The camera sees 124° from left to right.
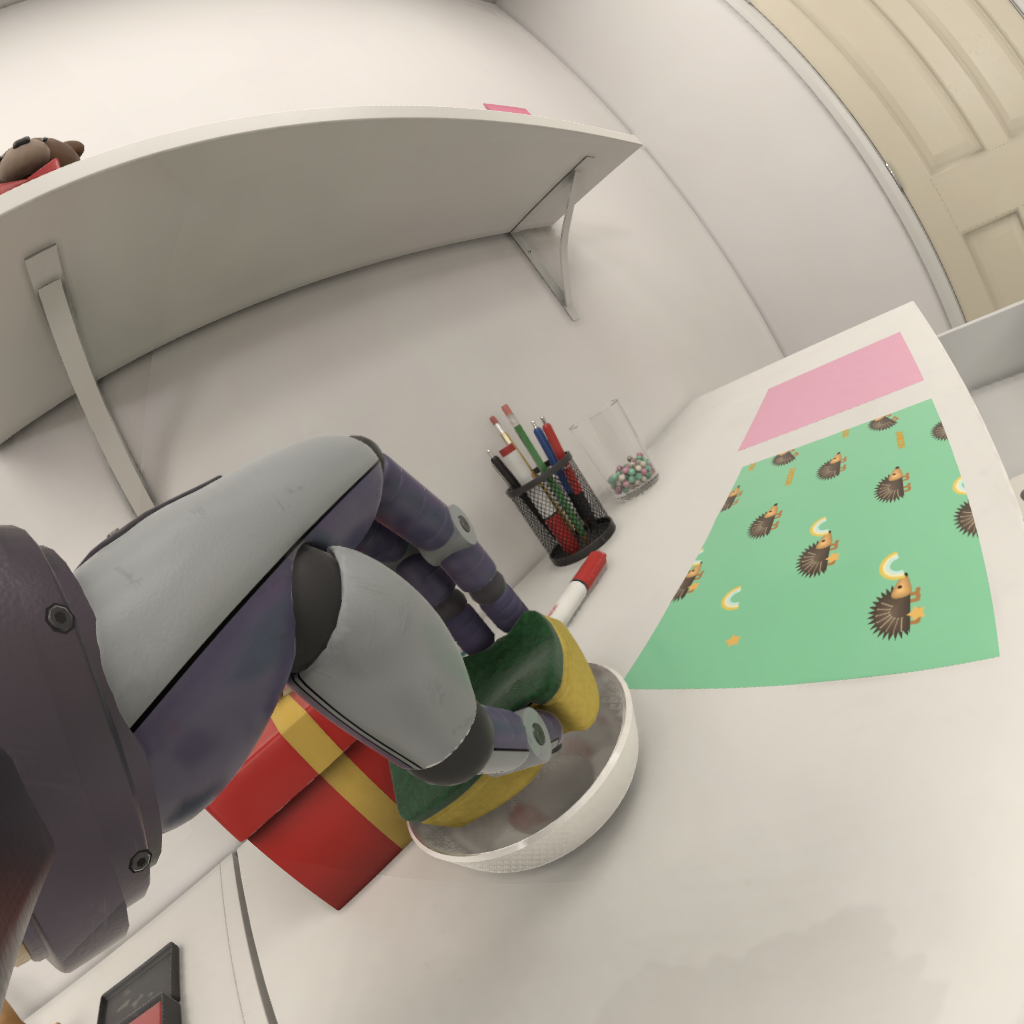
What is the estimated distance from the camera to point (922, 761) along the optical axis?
9.8 cm

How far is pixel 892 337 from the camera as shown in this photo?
0.440 m

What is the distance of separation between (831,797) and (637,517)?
15.41 inches

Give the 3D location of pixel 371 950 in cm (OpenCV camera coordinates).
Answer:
(-6.7, 20.9, 15.0)

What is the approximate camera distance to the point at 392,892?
18.6 centimetres

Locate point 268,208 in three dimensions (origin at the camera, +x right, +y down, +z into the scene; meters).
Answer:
(-0.202, -0.252, 0.300)

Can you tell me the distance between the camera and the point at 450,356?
56.5 cm

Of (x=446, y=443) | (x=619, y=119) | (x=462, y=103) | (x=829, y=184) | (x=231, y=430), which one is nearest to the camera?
(x=231, y=430)

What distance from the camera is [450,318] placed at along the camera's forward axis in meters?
0.580

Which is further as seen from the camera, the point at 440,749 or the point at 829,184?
the point at 829,184

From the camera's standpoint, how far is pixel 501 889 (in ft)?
0.527

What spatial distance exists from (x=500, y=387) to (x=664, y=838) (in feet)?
1.781

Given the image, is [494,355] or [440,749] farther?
[494,355]

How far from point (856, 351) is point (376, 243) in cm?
62.8

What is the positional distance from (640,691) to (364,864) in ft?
0.604

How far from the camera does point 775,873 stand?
10.3 cm

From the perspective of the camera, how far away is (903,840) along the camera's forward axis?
8.1 cm

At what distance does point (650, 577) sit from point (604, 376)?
1.528 ft

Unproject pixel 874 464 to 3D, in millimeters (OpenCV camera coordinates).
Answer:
(257, -34, 265)

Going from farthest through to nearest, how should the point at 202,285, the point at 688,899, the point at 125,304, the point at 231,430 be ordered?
1. the point at 231,430
2. the point at 202,285
3. the point at 125,304
4. the point at 688,899

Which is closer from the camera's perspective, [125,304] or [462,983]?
[462,983]

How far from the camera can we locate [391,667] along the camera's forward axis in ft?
0.264

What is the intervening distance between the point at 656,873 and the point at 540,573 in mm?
400
